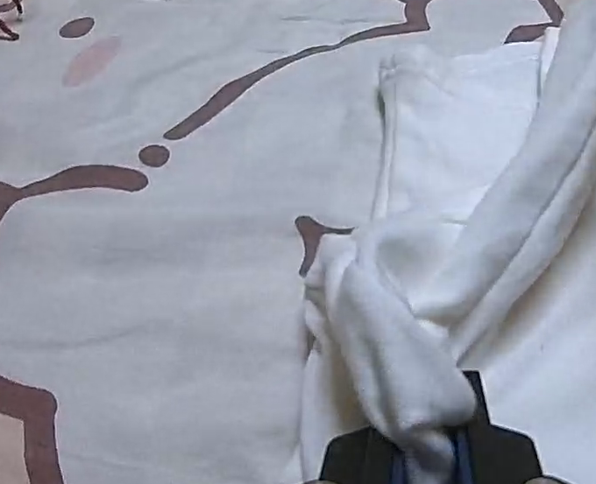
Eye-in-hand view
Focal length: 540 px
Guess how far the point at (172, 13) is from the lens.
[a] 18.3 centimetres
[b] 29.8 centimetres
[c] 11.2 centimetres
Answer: [b] 29.8 centimetres
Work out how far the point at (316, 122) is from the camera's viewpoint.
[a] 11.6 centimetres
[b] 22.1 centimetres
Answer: [b] 22.1 centimetres
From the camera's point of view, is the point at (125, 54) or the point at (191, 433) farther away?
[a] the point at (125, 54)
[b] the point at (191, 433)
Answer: [a] the point at (125, 54)
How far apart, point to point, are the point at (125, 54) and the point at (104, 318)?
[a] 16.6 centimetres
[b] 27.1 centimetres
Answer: [a] 16.6 centimetres
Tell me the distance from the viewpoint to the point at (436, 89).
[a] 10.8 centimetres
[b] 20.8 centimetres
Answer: [b] 20.8 centimetres
